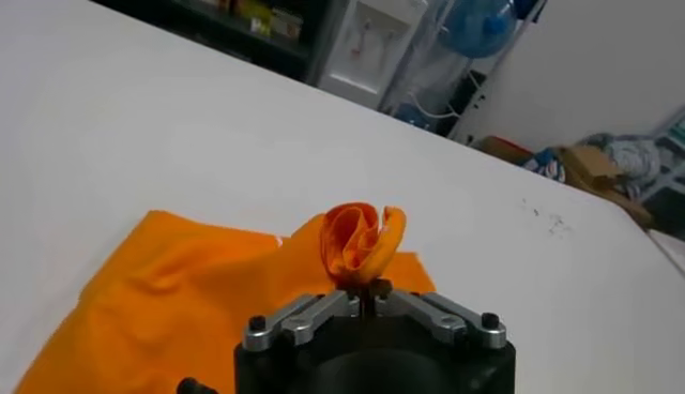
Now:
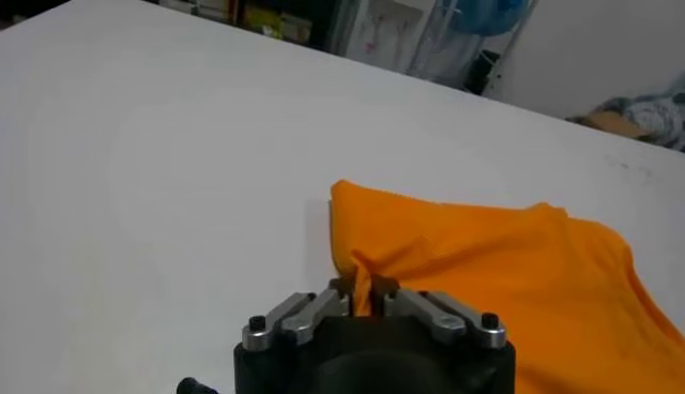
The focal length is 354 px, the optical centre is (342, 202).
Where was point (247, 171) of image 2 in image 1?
[91, 188]
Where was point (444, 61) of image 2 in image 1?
[433, 75]
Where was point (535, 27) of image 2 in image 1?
[526, 53]
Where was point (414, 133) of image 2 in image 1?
[309, 160]
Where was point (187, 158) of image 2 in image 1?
[30, 170]
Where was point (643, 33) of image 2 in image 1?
[632, 74]
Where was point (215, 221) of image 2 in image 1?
[24, 237]
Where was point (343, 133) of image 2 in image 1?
[225, 155]
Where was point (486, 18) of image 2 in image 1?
[471, 40]
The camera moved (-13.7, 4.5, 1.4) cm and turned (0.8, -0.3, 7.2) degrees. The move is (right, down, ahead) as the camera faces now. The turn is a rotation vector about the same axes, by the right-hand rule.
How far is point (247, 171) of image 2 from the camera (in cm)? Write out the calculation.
Same point in image 1: (91, 188)
Lens distortion: small
Without the rotation = (91, 188) rotated by (-0.8, 0.3, -7.2) degrees = (94, 224)
Shift in x = 94 − 247 = -153 px
Pixels from centre = 94 − 342 = -248 px
Depth = (focal length × move right − pixels from centre × move ahead) ÷ shift = (354 × (-13.7) − (-248) × 1.4) ÷ (-153) = (-4849.8 − (-347.2)) ÷ (-153) = -4502.6 ÷ (-153) = 29.4 cm
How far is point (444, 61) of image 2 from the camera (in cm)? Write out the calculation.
Same point in image 1: (433, 75)
Lens distortion: small
Without the rotation = (433, 75) rotated by (-0.8, 0.3, -7.2) degrees = (418, 70)
Shift in x = 418 − 444 = -26 px
Pixels from centre = 418 − 342 = 76 px
Depth = (focal length × move right − pixels from centre × move ahead) ÷ shift = (354 × (-13.7) − 76 × 1.4) ÷ (-26) = (-4849.8 − 106.4) ÷ (-26) = -4956.2 ÷ (-26) = 190.6 cm
